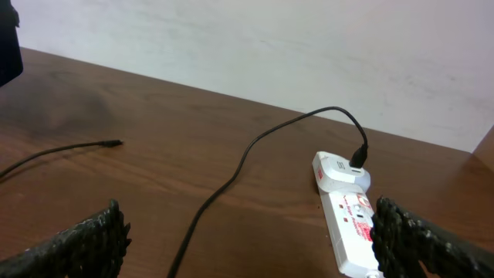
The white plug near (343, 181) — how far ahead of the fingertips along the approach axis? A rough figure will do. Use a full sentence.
For the fingertips to be even with the white plug near (343, 181), the arm must advance 21 centimeters.
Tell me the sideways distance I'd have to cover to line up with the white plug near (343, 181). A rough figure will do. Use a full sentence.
To line the gripper up with the white plug near (343, 181), it needs to move 13 centimeters right.
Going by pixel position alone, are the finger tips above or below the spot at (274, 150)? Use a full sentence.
The finger tips appear below the spot at (274, 150) in the image.
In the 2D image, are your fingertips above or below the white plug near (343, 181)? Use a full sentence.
In the 2D image, the fingertips are below the white plug near (343, 181).
